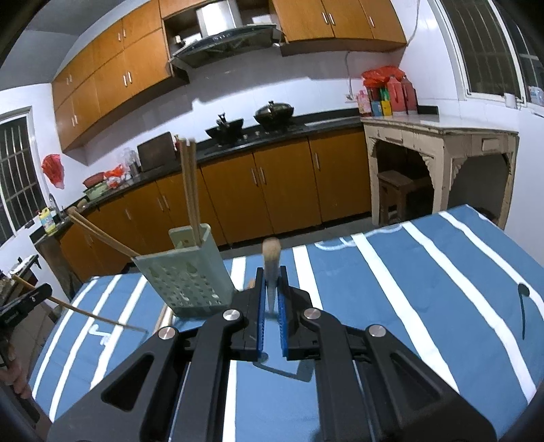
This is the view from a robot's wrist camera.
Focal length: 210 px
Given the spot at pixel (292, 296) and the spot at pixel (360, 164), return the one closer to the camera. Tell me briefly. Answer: The spot at pixel (292, 296) is in front.
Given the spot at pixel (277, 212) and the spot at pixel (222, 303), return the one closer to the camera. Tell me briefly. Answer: The spot at pixel (222, 303) is in front.
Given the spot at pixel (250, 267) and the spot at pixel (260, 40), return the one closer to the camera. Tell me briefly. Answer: The spot at pixel (250, 267) is in front.
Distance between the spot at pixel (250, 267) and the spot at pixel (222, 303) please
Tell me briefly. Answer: That's roughly 0.12 meters.
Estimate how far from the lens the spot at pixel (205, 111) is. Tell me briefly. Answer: It's roughly 1.68 meters from the lens.
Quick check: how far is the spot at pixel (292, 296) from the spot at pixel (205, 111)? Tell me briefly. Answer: About 2.00 meters apart.
